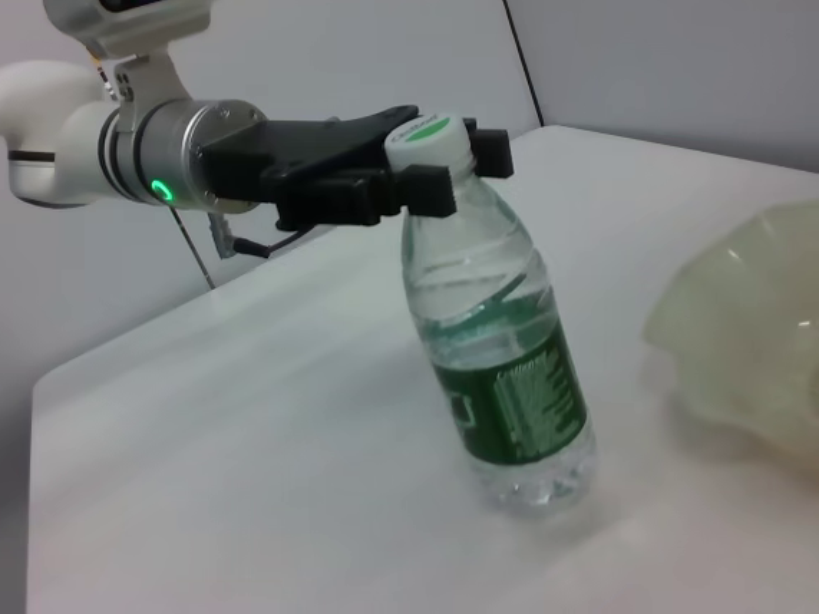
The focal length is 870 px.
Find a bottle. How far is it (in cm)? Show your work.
Location: (504, 357)
Edge pixels: (419, 335), (552, 291)
Span in pixels = sqrt((552 - 419)**2 + (335 - 291)**2) = 140 px
True span ~ 6.0 cm
Distance from the camera = focal length * true span / span in pixels = 870 * 6.0 / 140 = 37.3 cm
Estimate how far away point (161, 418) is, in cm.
66.5
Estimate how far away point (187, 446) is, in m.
0.612
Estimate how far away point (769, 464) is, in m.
0.400
